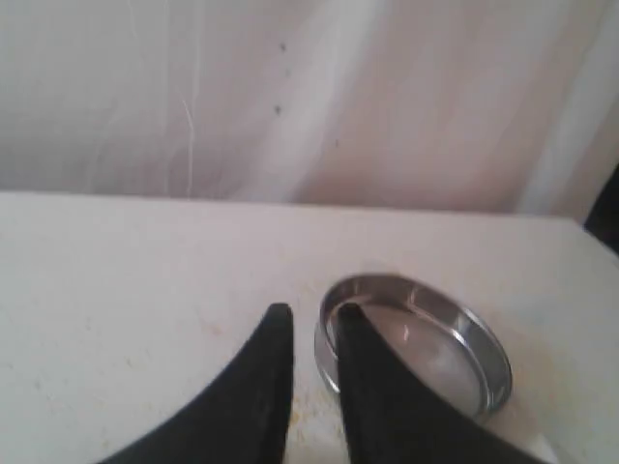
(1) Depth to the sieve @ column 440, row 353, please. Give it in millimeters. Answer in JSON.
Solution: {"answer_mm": 552}
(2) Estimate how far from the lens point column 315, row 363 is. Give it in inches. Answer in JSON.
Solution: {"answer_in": 20.0}
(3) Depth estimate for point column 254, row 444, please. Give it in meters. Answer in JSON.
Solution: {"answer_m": 0.063}
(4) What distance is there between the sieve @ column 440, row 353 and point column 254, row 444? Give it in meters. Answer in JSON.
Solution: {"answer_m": 0.532}
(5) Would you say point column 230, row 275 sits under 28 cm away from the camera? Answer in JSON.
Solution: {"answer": false}
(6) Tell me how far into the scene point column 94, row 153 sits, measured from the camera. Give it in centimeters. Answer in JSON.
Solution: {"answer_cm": 74.5}
